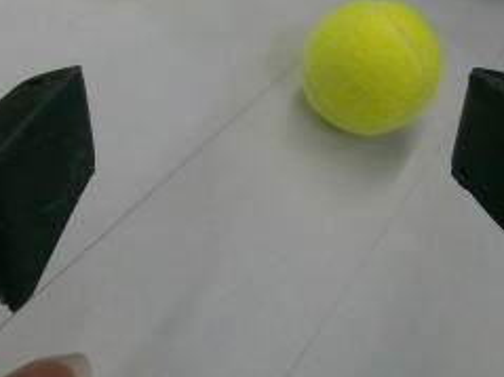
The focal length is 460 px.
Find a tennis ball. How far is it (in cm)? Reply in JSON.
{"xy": [370, 51], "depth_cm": 19.9}
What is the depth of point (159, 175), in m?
0.209
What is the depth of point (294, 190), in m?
0.218
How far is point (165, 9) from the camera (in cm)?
26.8
